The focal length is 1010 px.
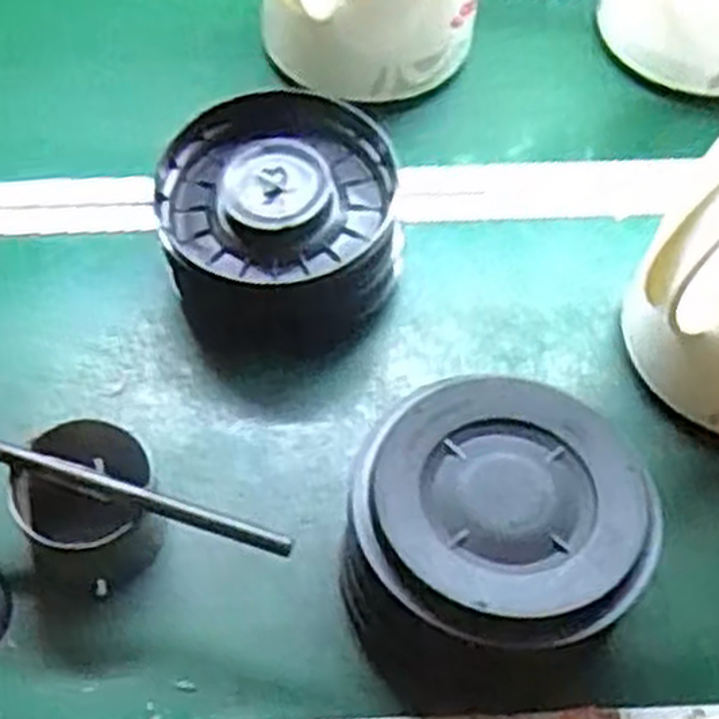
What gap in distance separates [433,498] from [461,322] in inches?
6.89

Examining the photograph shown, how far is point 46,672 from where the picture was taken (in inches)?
18.89

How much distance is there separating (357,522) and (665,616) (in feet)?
0.599

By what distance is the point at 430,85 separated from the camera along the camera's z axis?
0.679 metres

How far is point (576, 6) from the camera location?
29.28 inches

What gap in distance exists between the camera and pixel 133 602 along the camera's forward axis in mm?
509

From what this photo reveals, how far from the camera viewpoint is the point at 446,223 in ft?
2.137

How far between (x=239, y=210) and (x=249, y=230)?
12 millimetres

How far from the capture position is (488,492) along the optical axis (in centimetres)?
46.9

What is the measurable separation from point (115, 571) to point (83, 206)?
23.3cm

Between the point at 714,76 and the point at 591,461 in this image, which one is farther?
the point at 714,76

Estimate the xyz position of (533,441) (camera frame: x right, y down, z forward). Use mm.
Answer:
(81, 40, 484)

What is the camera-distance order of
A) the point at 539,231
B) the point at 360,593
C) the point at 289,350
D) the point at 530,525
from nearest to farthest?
the point at 530,525 → the point at 360,593 → the point at 289,350 → the point at 539,231

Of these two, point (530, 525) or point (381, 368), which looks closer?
point (530, 525)

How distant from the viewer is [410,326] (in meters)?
0.604

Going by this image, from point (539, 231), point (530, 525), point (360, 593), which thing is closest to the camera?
point (530, 525)

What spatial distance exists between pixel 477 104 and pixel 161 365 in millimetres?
295

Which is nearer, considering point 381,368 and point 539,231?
point 381,368

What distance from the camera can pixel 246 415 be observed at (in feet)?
1.865

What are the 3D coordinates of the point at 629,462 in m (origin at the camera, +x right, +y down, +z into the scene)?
(0.124, 0.050, 0.478)

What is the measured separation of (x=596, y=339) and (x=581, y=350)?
0.037ft

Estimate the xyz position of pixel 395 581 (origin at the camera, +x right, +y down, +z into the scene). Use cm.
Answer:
(1.5, 10.0, 44.7)

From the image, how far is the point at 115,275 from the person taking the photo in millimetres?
590
